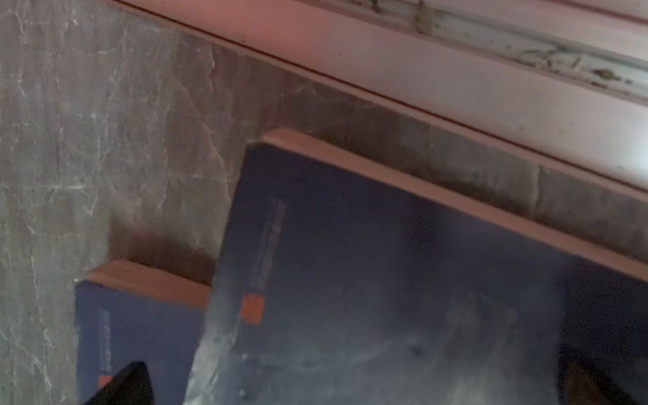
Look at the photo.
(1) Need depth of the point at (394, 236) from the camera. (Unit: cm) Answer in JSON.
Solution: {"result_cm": 10.4}
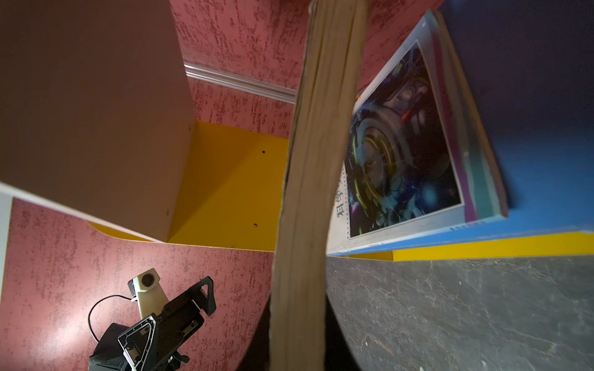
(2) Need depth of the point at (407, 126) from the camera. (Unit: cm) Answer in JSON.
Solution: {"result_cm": 20.7}
